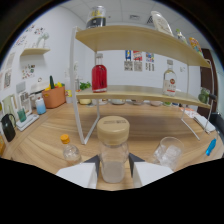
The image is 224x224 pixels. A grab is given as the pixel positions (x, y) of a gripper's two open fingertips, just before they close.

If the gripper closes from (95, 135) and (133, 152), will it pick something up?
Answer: Yes

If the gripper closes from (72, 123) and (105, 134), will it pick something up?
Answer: No

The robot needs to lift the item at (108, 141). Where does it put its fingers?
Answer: [[90, 143], [135, 143]]

